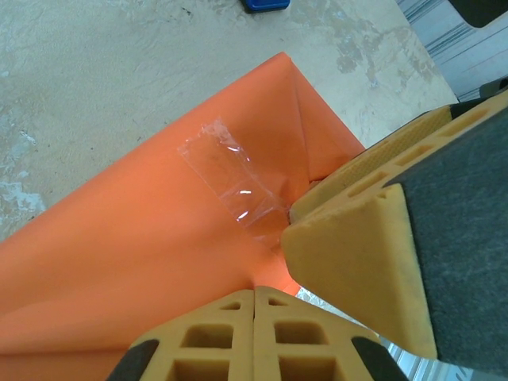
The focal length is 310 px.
Q: Tell me the distance from the camera to the paper at pixel [143, 238].
[A] 4 cm
[B] 8 cm
A: B
Q: does the gripper need to shift right to line up with the paper at pixel [143, 238]
[A] Yes
[B] No
A: B
